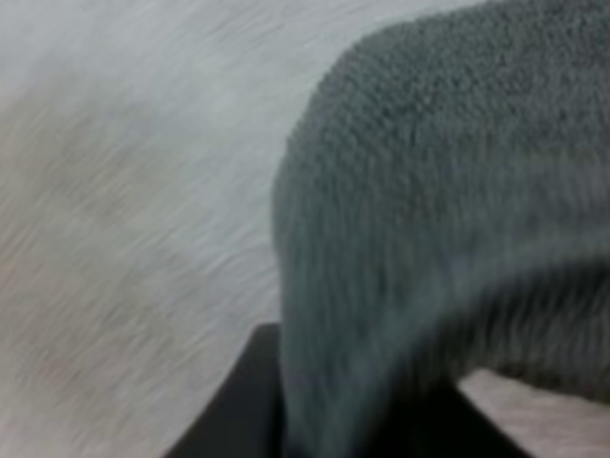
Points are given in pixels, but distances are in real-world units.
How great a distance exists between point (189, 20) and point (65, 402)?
199 millimetres

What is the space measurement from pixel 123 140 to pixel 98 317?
90 millimetres

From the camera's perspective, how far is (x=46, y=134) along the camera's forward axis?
16.15 inches

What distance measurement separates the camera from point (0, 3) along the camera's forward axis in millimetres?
459

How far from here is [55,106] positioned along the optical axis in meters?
0.412

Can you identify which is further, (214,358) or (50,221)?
(50,221)

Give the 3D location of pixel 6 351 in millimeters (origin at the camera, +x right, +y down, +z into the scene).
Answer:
(-156, 64, 390)

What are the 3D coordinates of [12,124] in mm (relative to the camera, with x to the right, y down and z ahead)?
(-169, -60, 427)

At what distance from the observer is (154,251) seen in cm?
35.3

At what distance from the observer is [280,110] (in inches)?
13.06

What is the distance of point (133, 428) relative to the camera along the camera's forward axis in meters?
0.337

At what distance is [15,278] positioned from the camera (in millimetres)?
399

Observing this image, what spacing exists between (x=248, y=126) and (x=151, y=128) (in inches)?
2.37

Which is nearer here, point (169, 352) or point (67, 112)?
point (169, 352)

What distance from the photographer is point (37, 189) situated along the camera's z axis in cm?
40.5

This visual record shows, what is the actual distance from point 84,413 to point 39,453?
3.4 cm

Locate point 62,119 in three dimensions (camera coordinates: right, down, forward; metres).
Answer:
(-0.133, -0.060, 0.406)

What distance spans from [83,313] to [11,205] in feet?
0.294

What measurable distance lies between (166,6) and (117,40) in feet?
0.114

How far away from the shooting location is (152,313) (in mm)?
345

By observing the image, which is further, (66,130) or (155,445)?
(66,130)
